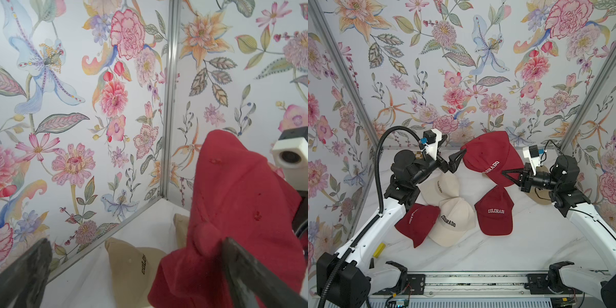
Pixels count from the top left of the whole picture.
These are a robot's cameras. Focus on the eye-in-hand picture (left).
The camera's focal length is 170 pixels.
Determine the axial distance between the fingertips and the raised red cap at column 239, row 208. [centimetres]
2.7
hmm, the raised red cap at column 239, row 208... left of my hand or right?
right
